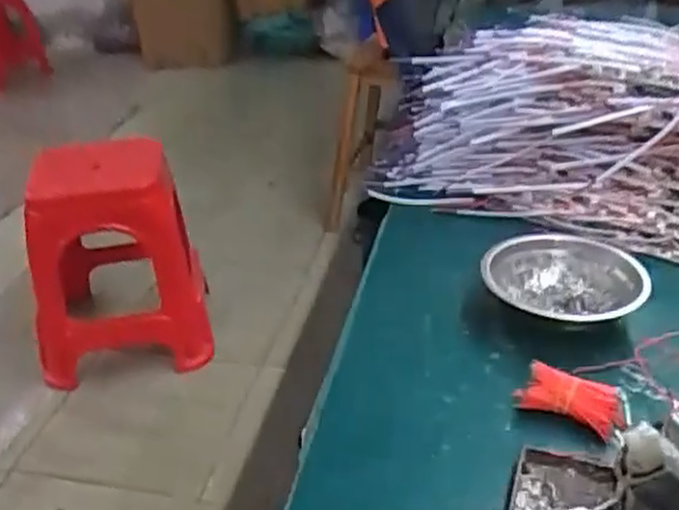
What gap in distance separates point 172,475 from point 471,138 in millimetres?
1040

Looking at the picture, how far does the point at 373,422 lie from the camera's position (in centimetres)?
54.3

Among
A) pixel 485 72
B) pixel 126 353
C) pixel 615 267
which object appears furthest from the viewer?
pixel 126 353

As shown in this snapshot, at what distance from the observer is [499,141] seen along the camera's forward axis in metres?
0.792

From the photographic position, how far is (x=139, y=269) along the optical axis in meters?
1.954

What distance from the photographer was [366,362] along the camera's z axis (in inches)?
23.38

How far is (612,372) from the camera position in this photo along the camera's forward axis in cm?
57.7

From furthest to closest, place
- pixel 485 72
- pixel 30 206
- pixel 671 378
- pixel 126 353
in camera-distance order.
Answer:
pixel 126 353 > pixel 30 206 > pixel 485 72 > pixel 671 378

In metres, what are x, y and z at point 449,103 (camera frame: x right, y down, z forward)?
(0.113, -0.156, 0.788)

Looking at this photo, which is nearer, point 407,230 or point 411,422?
point 411,422

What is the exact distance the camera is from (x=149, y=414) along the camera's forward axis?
1.623m

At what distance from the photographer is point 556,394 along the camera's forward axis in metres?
0.530

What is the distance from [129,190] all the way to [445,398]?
1.135m

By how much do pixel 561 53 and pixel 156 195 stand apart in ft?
3.280

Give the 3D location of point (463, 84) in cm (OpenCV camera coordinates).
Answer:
(12.5, -17.3, 77.5)

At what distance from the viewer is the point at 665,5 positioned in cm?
135.1

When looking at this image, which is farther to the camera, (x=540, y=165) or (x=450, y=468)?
(x=540, y=165)

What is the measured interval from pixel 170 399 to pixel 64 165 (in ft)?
1.828

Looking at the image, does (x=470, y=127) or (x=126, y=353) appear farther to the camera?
(x=126, y=353)

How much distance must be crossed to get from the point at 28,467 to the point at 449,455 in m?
1.241

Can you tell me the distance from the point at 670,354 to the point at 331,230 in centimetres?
160.9

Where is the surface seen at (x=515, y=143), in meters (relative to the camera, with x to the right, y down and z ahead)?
(0.181, -0.115, 0.789)

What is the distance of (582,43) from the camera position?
0.791 metres
